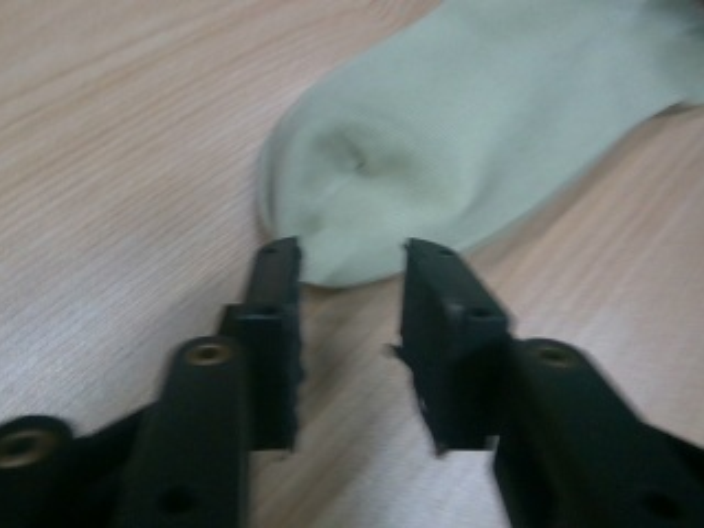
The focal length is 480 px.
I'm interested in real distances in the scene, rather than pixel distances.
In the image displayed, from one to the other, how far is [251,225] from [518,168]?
86mm

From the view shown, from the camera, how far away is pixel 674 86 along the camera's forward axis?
184mm

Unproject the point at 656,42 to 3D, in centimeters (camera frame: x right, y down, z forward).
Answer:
(11.5, -8.4, 19.2)

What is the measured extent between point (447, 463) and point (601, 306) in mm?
67

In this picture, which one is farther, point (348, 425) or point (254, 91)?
point (254, 91)

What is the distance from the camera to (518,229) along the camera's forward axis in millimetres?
152

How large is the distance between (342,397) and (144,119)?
0.101m

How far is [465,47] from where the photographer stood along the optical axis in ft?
0.555

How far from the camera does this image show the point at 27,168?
0.421 feet

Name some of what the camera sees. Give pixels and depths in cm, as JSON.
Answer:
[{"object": "sock", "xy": [489, 133], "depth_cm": 15.6}]

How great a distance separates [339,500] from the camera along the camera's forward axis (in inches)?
4.53

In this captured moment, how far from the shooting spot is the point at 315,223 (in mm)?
121

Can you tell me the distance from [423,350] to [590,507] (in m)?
0.041

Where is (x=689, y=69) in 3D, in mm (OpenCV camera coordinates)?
(125, -73, 190)

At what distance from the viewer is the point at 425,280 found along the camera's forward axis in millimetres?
87

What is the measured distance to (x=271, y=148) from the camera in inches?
5.64

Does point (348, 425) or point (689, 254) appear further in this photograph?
point (689, 254)
